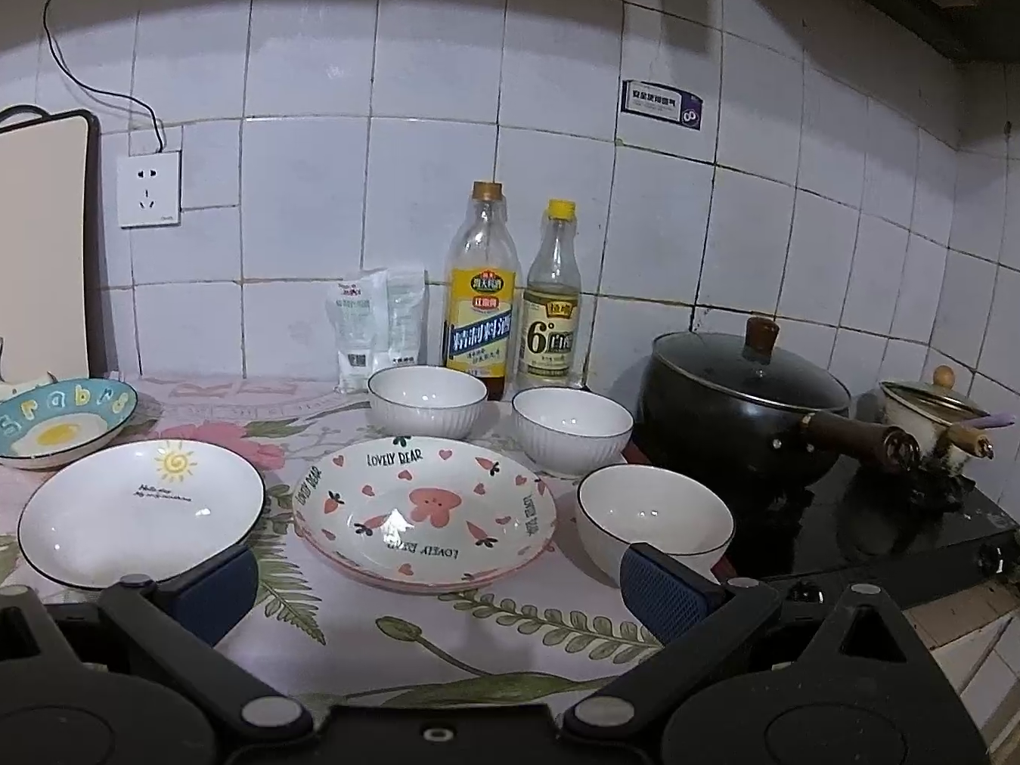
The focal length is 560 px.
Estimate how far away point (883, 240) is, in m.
0.699
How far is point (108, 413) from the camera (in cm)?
56.5
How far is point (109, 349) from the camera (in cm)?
67.4
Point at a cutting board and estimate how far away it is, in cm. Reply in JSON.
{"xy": [20, 187], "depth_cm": 53.4}
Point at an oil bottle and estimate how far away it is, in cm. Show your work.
Pixel: (482, 265)
Opposite edges: (449, 286), (514, 293)
Apparent span = √((514 - 449)² + (293 - 286)²) = 65 px
Real span ≈ 7.6 cm
Depth = focal length · real span / apparent span = 560 · 7.6 / 65 = 65.5 cm
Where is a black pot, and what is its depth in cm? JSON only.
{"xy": [730, 408], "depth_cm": 49.8}
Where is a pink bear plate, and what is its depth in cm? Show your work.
Pixel: (410, 514)
Opposite edges: (295, 504), (555, 525)
Apparent span = √((555 - 295)² + (525 - 504)²) = 261 px
Real span ≈ 19.6 cm
Depth = focal length · real span / apparent span = 560 · 19.6 / 261 = 42.1 cm
